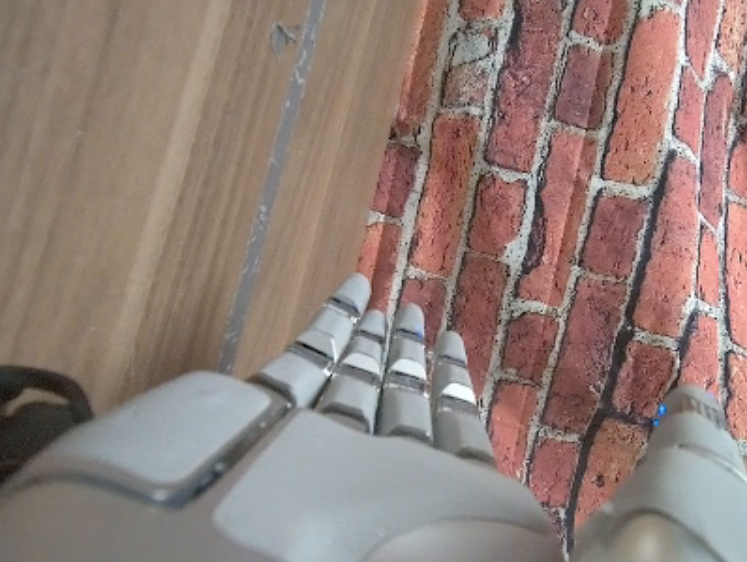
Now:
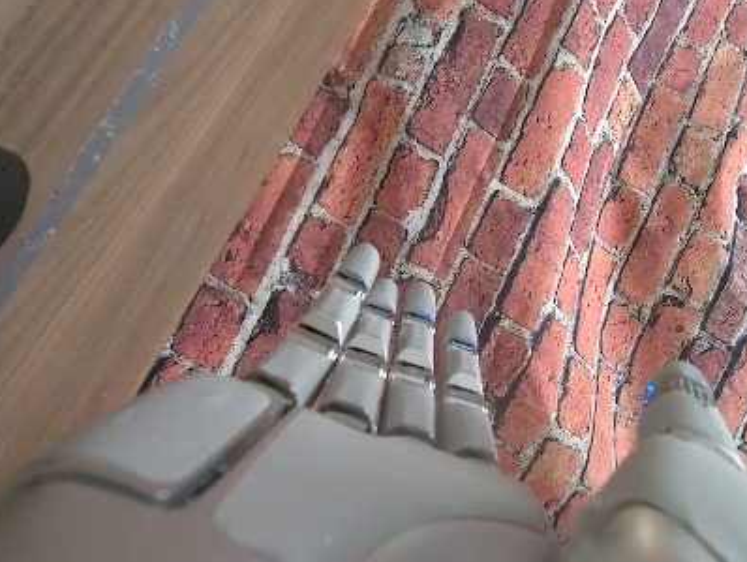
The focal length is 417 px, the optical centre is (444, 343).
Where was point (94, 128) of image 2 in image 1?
[222, 345]
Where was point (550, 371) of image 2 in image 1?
[707, 375]
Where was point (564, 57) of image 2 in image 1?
[649, 0]
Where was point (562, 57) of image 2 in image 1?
[646, 1]
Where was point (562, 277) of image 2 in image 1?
[699, 263]
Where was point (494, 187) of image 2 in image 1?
[596, 186]
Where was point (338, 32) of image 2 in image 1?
[394, 84]
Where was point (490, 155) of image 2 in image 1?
[583, 150]
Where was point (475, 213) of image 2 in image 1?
[580, 223]
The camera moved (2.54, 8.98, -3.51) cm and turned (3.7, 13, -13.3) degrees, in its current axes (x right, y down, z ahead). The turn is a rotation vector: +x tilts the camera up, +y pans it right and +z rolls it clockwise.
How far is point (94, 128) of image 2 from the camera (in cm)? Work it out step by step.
Match in image 1: (222, 345)
Lens distortion: small, but non-square pixels can throw off triangulation
Depth ≈ 22.8 cm
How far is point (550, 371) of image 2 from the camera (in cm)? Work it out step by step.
Match in image 1: (707, 375)
Lens distortion: small
Without the rotation = (707, 375) rotated by (-3.7, -13, 13.3) degrees = (577, 442)
Shift in y = 442 - 371 = 71 px
Pixels from centre = 442 - 343 = 99 px
Depth = (focal length * move down - pixels from centre * move ahead) / shift = (417 * 8.98 - 99 * (-3.51)) / 71 = (3744.66 - (-347.49)) / 71 = 4092.15 / 71 = 57.6 cm
